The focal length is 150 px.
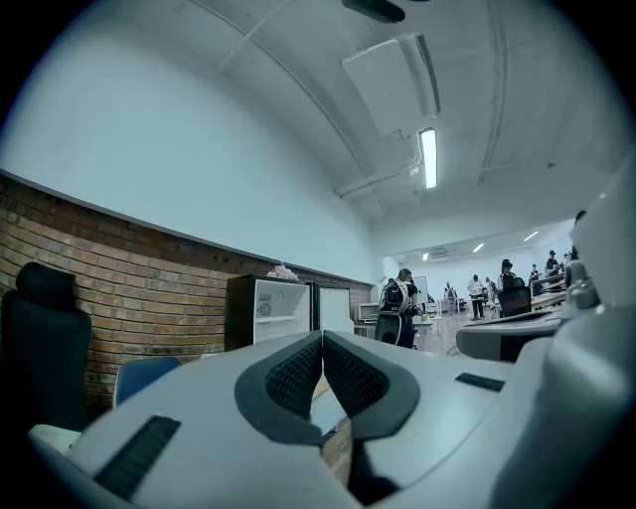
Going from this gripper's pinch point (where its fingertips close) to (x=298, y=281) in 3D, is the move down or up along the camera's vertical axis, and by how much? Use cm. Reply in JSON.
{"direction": "down", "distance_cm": 10.8}

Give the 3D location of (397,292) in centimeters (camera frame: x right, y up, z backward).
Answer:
(91.1, -44.1, -164.0)

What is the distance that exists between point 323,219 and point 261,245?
1.022 metres

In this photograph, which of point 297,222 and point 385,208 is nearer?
point 297,222

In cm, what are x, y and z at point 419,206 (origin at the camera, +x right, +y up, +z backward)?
(232.6, 115.1, -303.8)

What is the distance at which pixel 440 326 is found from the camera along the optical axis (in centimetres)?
305.8

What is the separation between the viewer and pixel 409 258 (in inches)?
197.01

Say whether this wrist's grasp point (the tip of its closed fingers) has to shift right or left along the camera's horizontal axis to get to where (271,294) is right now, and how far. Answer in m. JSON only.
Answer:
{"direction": "left", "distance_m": 0.331}

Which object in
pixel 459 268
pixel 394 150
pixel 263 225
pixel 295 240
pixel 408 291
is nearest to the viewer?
pixel 263 225

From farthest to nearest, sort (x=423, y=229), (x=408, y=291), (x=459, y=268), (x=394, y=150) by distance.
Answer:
(x=459, y=268)
(x=423, y=229)
(x=394, y=150)
(x=408, y=291)

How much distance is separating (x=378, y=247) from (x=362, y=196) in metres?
1.330

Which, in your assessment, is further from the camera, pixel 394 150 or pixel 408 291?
pixel 394 150

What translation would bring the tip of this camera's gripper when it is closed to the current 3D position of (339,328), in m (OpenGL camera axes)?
(0.136, -0.492, -0.942)

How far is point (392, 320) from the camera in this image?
150.7cm

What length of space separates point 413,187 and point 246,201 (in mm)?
2747

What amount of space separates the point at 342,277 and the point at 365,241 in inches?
57.15

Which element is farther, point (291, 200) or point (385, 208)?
point (385, 208)

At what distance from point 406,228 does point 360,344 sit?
147.62 inches

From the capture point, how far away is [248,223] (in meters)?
1.018

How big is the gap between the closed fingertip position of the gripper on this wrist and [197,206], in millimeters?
1019

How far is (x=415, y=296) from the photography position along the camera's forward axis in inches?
63.62

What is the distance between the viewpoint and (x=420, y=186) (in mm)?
2281

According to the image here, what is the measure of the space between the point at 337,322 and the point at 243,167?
55.28 inches

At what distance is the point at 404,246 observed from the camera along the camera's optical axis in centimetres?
316.6

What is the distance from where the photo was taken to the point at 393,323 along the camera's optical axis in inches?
58.68

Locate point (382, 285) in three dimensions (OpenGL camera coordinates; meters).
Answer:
(1.470, -0.718, -3.375)

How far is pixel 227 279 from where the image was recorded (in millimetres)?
938
